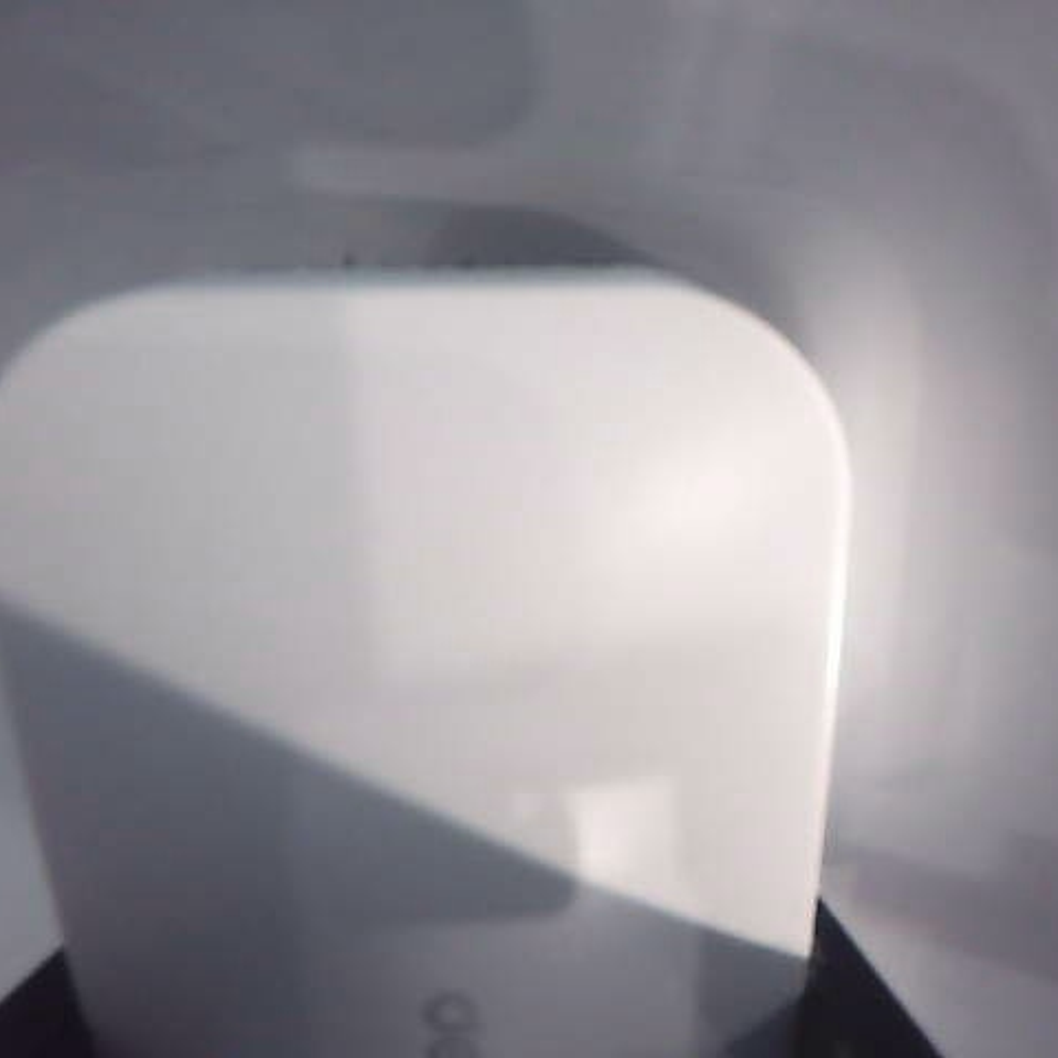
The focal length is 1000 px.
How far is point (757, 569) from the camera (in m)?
0.081
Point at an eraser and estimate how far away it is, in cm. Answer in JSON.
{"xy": [404, 662], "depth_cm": 8.1}
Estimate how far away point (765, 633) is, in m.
0.083
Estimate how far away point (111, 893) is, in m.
0.086
